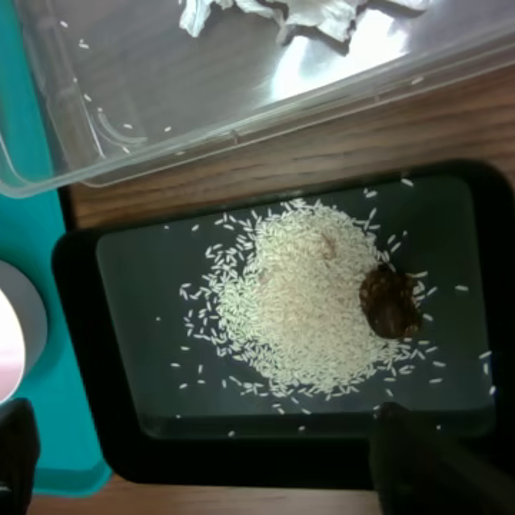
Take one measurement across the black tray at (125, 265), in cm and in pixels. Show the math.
True size ≈ 19.0 cm
Edge pixels: (280, 193), (307, 486)
Size in pixels = √((307 - 280)² + (486 - 193)²) = 294 px
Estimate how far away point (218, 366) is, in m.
0.333
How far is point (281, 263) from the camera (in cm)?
30.0
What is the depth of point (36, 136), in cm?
32.8
